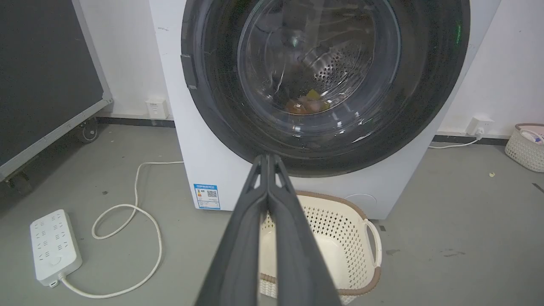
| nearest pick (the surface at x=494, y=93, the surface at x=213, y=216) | the surface at x=213, y=216 |
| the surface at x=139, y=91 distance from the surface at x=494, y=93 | 173.8 cm |
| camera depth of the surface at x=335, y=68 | 43.2 cm |
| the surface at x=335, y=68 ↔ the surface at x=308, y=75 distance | 5.8 cm |
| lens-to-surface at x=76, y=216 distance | 64.4 cm |
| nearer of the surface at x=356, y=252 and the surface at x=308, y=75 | the surface at x=308, y=75 |
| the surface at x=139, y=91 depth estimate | 101.2 cm |
